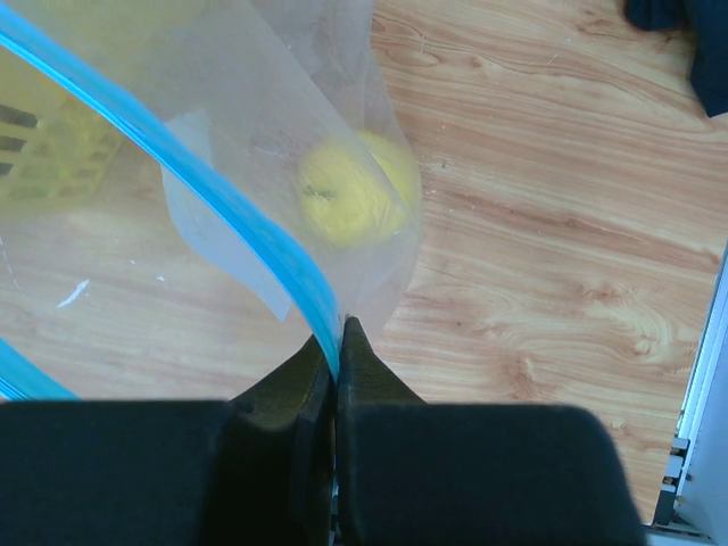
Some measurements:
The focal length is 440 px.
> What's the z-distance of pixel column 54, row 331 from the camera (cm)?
36 cm
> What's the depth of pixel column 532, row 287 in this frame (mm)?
387 mm
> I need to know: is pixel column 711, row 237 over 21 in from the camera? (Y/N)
N
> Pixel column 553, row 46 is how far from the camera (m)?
0.37 m
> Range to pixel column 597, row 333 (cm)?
39 cm
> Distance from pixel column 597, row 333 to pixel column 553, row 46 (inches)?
10 in
